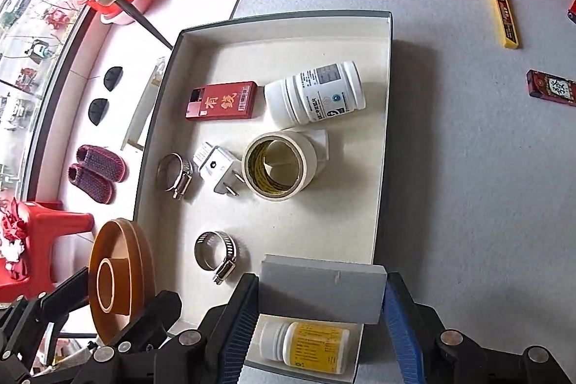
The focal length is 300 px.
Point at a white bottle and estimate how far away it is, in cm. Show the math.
Pixel: (316, 93)
Opposite edges: (265, 109), (361, 82)
Span in pixels = √((361 - 265)² + (109 - 82)²) = 100 px
Actual span ≈ 7.1 cm
Depth = focal length × actual span / span in pixels = 300 × 7.1 / 100 = 21.3 cm
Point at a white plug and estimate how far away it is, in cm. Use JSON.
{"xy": [217, 167], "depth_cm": 23.3}
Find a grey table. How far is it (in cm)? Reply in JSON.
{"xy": [490, 220], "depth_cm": 20.9}
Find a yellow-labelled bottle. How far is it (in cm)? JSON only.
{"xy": [306, 348], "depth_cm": 19.1}
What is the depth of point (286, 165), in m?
0.238
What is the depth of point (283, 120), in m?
0.213
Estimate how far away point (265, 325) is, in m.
0.211
